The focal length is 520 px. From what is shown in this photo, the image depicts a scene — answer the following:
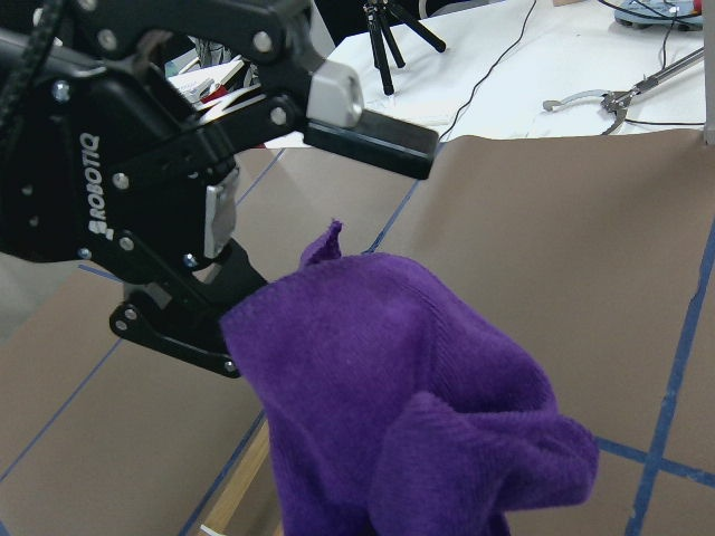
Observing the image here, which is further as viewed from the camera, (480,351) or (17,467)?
(17,467)

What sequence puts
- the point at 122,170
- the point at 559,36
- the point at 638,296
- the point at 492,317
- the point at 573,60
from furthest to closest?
the point at 559,36
the point at 573,60
the point at 492,317
the point at 638,296
the point at 122,170

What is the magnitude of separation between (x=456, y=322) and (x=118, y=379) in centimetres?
78.1

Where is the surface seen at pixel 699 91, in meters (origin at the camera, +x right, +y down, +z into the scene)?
(0.521, -0.268, 0.785)

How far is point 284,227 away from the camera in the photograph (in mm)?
889

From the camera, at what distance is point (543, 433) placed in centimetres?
15.3

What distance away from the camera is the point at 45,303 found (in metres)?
1.147

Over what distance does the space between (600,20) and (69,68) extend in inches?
44.91

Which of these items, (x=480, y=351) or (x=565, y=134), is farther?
(x=565, y=134)

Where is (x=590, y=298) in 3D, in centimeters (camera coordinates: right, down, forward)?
(23.4, 3.3, 52.2)

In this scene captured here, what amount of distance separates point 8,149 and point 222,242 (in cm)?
8.7

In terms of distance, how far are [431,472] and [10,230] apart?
0.194 meters

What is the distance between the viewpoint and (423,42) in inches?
53.91

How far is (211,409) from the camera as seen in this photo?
26.53 inches

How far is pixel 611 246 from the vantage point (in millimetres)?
552

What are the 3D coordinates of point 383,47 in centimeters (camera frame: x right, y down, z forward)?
(6.0, -52.6, 124.1)

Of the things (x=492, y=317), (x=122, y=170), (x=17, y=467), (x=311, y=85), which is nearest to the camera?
(x=311, y=85)

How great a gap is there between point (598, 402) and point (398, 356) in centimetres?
36.1

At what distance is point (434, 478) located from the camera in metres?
0.145

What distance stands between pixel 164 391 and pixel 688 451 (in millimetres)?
639

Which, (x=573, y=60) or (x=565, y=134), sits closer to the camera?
(x=565, y=134)

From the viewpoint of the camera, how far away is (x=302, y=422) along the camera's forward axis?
0.531ft

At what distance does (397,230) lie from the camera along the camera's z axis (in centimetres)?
73.9
